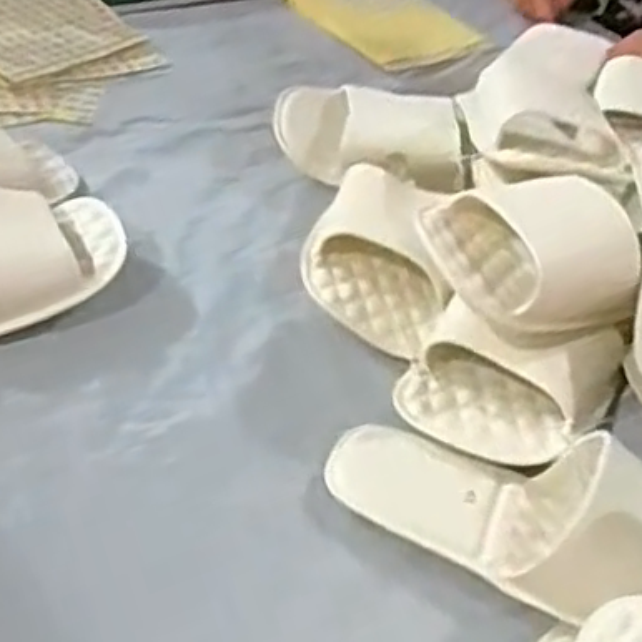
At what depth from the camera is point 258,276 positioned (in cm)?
68.5

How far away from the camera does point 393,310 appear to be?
2.198 ft

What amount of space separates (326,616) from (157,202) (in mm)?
345

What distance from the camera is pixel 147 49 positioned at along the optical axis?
880 mm

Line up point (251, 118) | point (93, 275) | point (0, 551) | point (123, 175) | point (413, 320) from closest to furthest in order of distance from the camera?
point (0, 551) → point (93, 275) → point (413, 320) → point (123, 175) → point (251, 118)

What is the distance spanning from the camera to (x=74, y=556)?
48.9 centimetres

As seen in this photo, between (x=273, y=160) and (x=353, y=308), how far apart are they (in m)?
0.190

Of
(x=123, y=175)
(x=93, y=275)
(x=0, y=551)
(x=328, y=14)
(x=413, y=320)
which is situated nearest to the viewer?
(x=0, y=551)

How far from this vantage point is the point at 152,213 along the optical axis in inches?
27.88

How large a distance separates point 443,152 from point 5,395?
0.361 metres

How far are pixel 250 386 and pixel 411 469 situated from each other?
0.110 metres

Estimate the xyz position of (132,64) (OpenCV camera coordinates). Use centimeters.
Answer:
(-16.6, -22.6, 86.4)

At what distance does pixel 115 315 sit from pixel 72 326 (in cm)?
2.8

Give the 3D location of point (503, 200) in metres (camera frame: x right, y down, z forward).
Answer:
(0.114, -0.076, 0.628)

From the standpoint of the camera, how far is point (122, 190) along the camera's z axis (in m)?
0.720

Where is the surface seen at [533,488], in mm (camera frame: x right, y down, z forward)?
(122, 96, 584)

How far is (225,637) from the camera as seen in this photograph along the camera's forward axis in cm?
47.4

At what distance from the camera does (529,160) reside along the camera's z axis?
0.667 meters

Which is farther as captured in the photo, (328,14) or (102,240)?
(328,14)

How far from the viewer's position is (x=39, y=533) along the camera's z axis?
0.494 meters

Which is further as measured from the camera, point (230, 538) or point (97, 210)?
point (97, 210)

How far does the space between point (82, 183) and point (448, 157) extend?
267 millimetres

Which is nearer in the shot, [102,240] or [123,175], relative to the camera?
[102,240]
